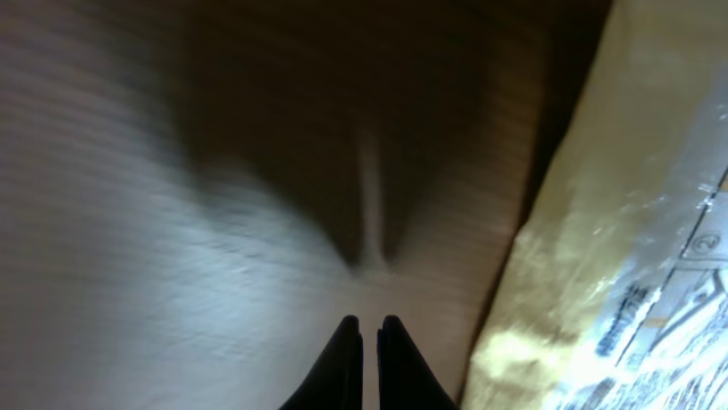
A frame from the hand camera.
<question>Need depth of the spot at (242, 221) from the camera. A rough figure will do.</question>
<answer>approximately 9cm</answer>
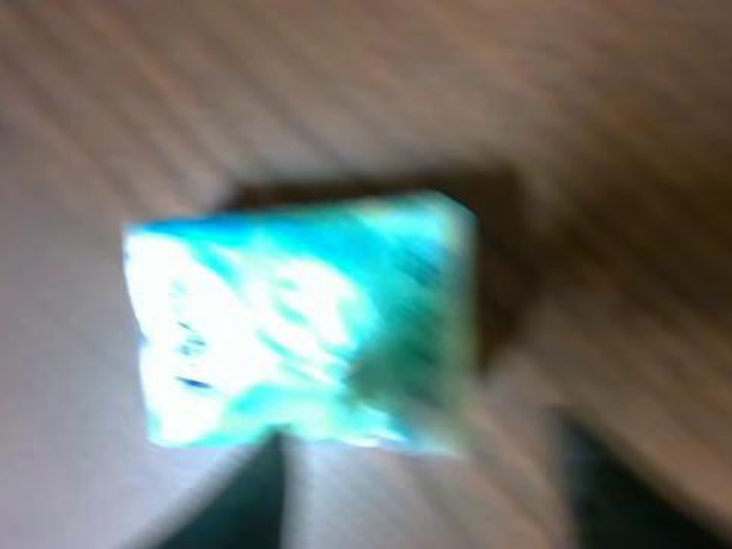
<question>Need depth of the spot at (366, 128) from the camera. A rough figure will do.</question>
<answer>approximately 12cm</answer>
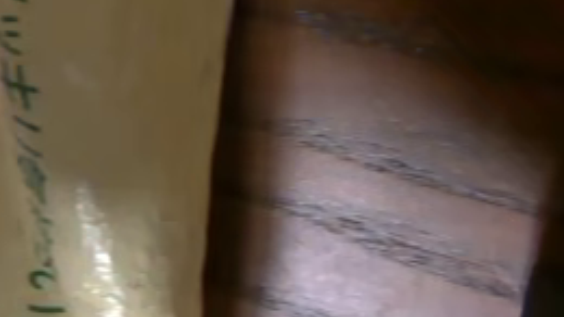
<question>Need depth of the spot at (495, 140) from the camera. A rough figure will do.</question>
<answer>approximately 10cm</answer>
